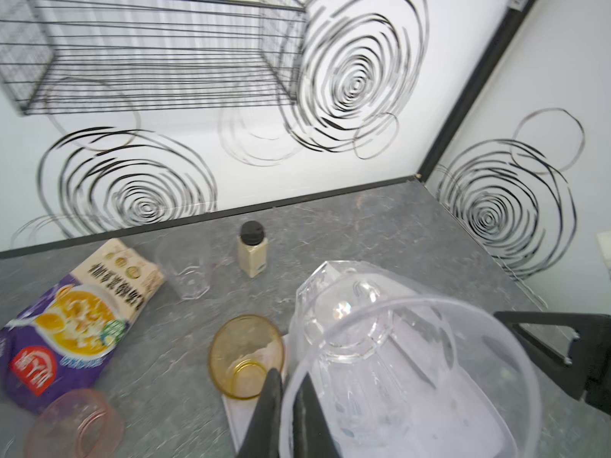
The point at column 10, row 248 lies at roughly 47.0cm from the camera.
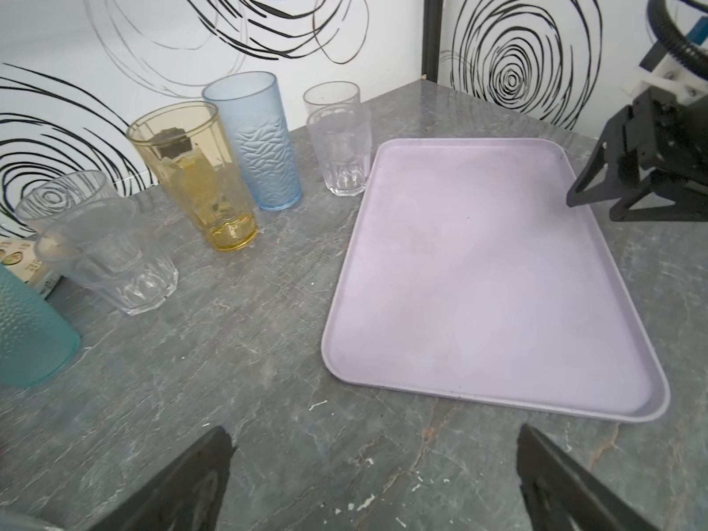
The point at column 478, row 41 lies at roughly 59.6cm from the camera.
